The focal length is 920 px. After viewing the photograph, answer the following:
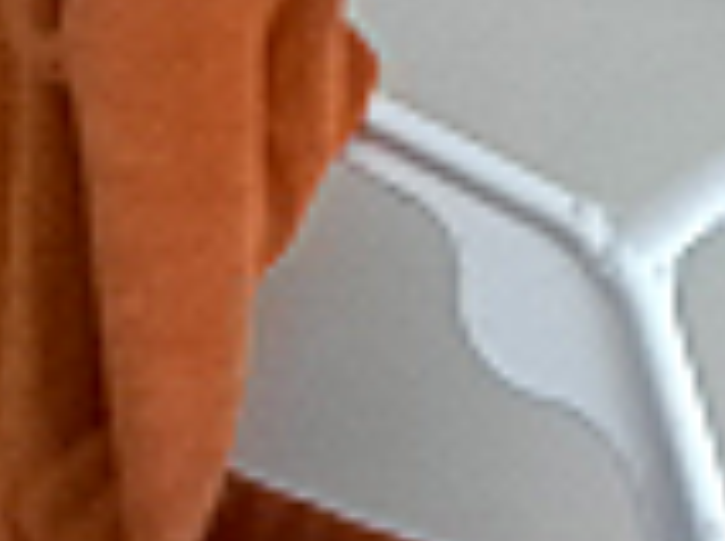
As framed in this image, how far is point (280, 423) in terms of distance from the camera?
0.735 feet

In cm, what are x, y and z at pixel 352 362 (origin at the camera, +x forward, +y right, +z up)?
(22.2, -0.2, -2.2)

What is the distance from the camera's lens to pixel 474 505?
20.6cm

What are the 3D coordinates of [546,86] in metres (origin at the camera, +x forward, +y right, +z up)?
(0.223, 0.046, 0.046)

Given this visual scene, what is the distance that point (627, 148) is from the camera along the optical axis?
0.700 feet

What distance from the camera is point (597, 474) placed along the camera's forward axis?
19.9 cm

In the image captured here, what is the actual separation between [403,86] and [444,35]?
0.017 m

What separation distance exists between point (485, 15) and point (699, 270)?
0.085m

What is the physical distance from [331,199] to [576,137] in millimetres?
62

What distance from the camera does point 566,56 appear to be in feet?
0.732

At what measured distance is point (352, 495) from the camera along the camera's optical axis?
215 millimetres

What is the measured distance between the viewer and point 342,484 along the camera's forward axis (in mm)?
216

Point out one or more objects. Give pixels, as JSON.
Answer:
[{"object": "hanger", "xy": [668, 341]}]

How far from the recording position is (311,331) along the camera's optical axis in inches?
8.93

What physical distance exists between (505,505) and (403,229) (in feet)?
0.230
